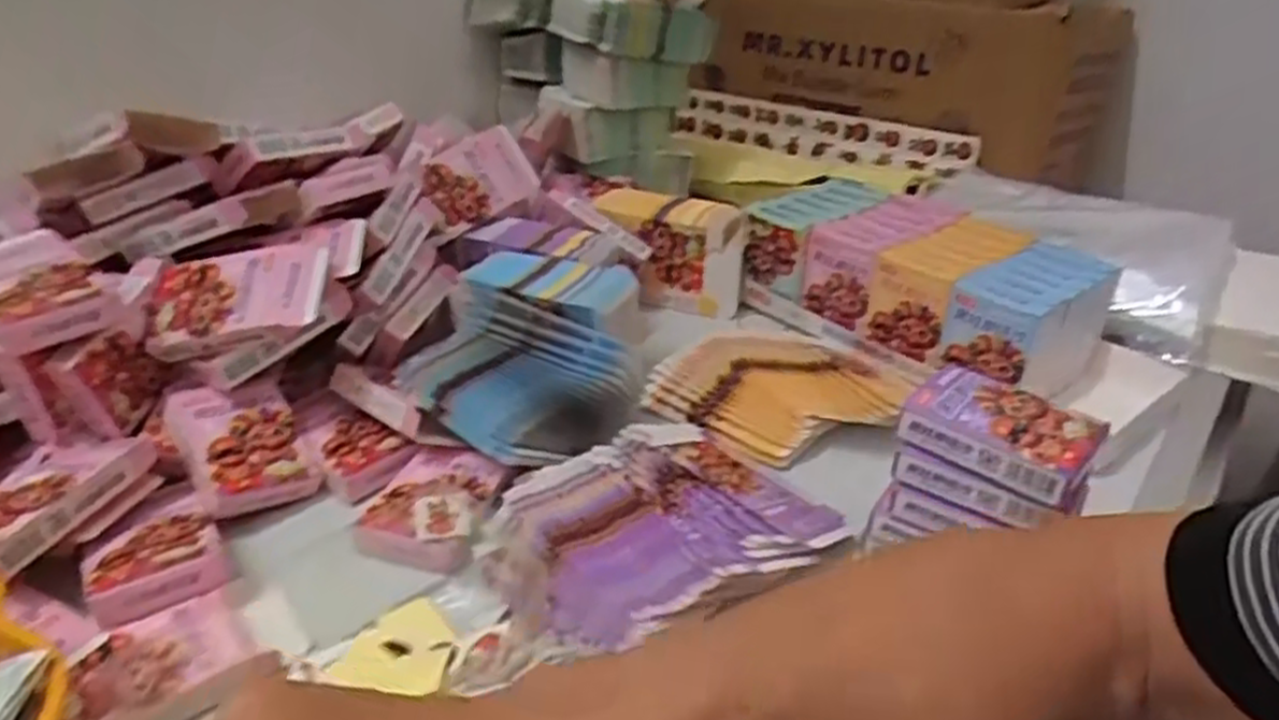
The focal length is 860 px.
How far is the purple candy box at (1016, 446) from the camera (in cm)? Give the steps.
Edge pixels: (910, 396), (1088, 473)
True size ≈ 10.3 cm
Size in pixels = √((1088 − 910)² + (473 − 396)²) = 194 px
Depth = focal length × true size ÷ size in pixels = 860 × 10.3 ÷ 194 = 45.7 cm
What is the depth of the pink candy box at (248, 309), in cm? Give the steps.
Edge pixels: (148, 315), (327, 282)
True size ≈ 11.8 cm
Size in pixels = √((327 − 148)² + (315 − 282)²) = 182 px
Depth = focal length × true size ÷ size in pixels = 860 × 11.8 ÷ 182 = 55.8 cm
